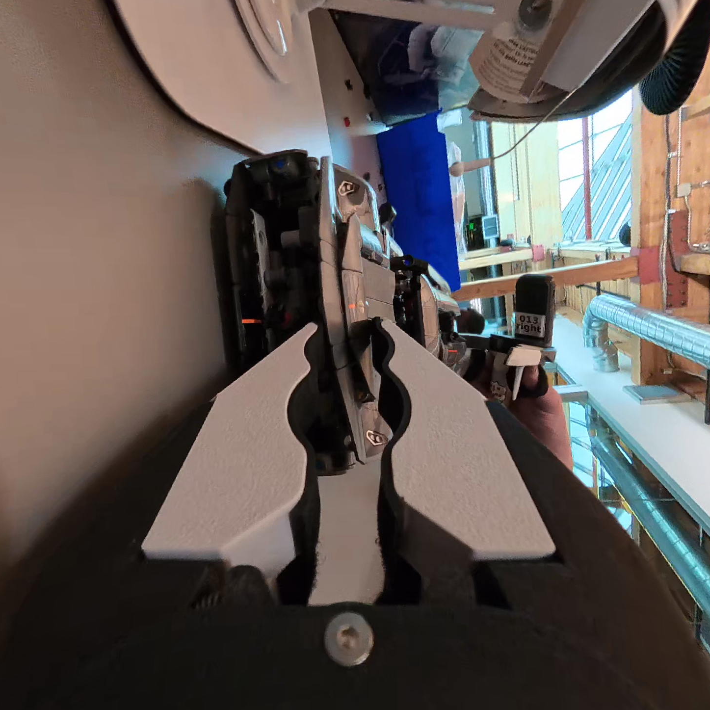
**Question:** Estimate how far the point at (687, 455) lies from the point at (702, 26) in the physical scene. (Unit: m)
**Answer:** 2.85 meters

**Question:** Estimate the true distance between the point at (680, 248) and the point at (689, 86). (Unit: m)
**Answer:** 3.15 meters

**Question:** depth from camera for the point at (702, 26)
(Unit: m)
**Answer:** 1.19 meters

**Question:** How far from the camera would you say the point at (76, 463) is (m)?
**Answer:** 0.08 meters

